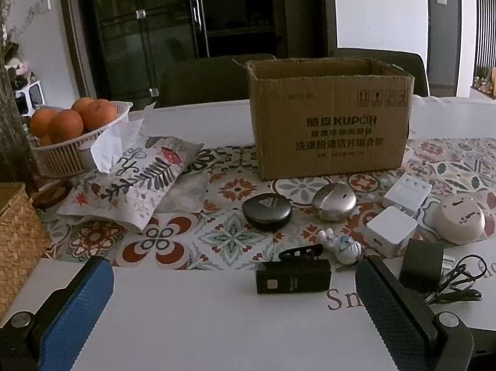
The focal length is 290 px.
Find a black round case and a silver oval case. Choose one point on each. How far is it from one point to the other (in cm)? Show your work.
Black round case: pixel (266, 211), depth ≈ 33.4 cm
Silver oval case: pixel (334, 201), depth ≈ 33.1 cm
Offset across the image ≈ 8.1 cm
Depth offset = 33.4 − 33.1 = 0.3 cm
Straight-line distance = √(offset across the image² + depth offset²) = √(8.1² + 0.3²) = 8.1 cm
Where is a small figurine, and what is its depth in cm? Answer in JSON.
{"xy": [343, 247], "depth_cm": 27.3}
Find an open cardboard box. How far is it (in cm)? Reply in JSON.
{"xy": [331, 119], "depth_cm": 37.0}
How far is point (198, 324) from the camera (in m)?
0.242
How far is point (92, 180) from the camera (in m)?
0.363
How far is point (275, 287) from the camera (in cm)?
25.7
